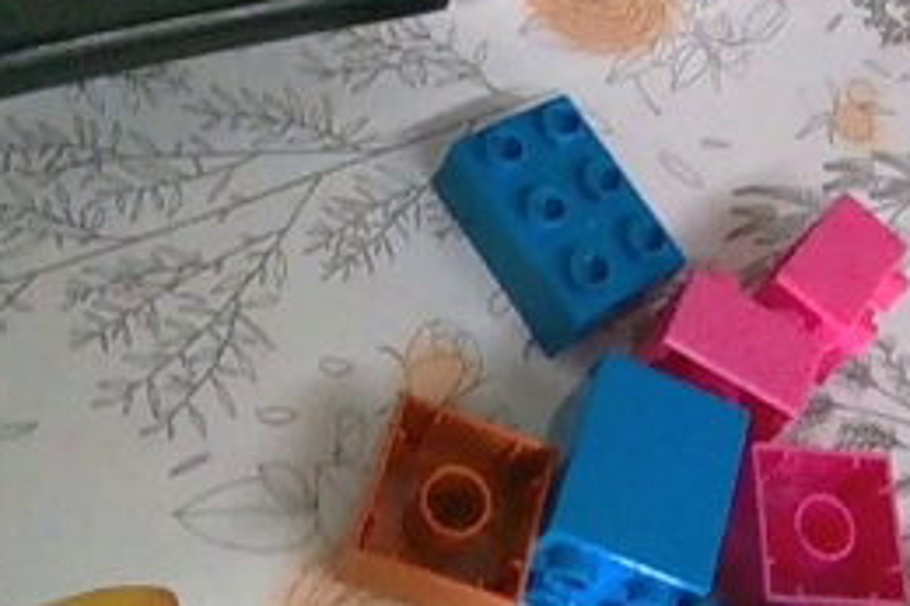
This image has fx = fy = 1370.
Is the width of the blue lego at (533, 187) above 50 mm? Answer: No
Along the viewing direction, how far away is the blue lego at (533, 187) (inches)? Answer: 11.5 in
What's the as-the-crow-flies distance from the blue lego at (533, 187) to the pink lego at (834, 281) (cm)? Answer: 6.7 cm
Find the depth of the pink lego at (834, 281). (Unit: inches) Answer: 11.4 in
